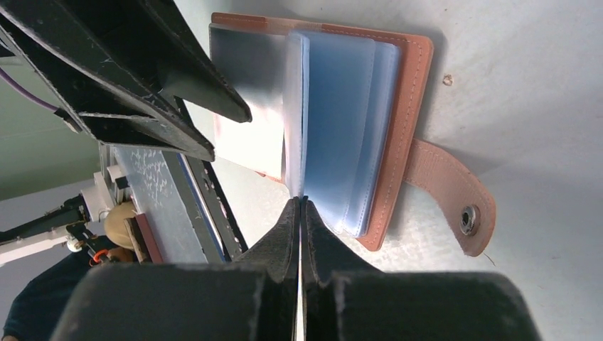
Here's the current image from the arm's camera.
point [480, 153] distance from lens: 11.5 centimeters
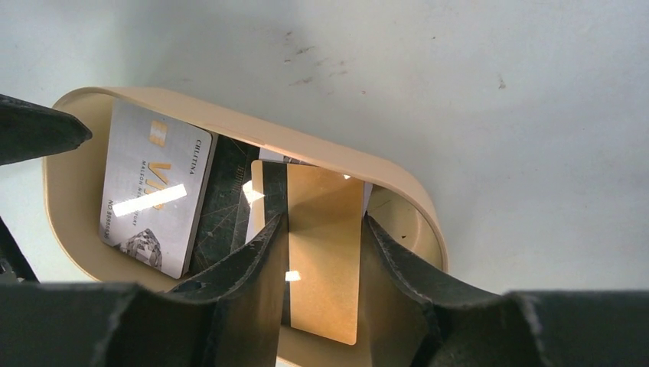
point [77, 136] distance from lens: 12.9 centimeters
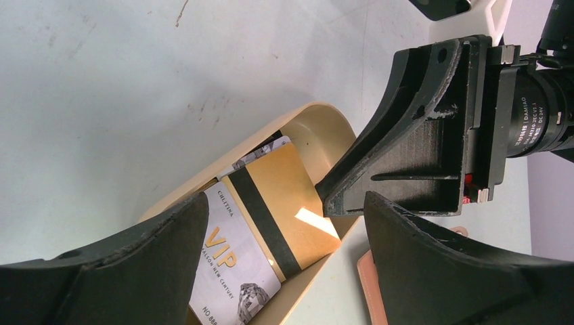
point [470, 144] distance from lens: 16.8 centimeters
